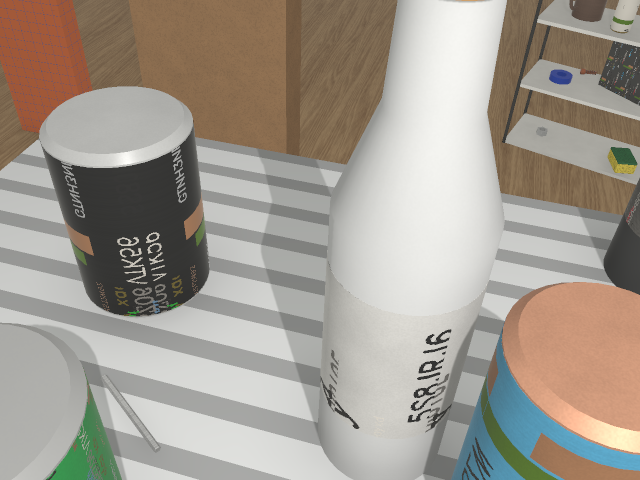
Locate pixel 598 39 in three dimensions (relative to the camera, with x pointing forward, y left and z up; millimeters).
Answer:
(2735, -1224, 882)

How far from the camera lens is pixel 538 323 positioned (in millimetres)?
197

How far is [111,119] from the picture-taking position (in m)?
0.306

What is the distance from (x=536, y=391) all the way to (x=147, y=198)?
200 millimetres

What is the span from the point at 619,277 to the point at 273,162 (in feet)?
0.833

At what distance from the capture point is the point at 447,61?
165 millimetres

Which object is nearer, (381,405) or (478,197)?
(478,197)

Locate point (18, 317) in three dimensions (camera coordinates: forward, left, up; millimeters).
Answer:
(352, 171, -44)

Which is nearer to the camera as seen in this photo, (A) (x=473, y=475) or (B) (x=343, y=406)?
(A) (x=473, y=475)

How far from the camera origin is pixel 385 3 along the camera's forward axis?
2980 mm

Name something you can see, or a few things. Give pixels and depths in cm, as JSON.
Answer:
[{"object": "can", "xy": [130, 197], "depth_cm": 29.7}]

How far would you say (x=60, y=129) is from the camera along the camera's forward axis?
298 mm

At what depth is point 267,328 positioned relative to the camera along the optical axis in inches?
13.86

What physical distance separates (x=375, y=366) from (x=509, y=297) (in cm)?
17.6

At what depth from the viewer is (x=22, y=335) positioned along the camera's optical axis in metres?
0.202

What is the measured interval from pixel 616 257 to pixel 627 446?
0.789ft

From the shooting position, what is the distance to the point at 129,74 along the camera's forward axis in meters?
2.337

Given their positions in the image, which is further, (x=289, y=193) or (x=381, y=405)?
(x=289, y=193)
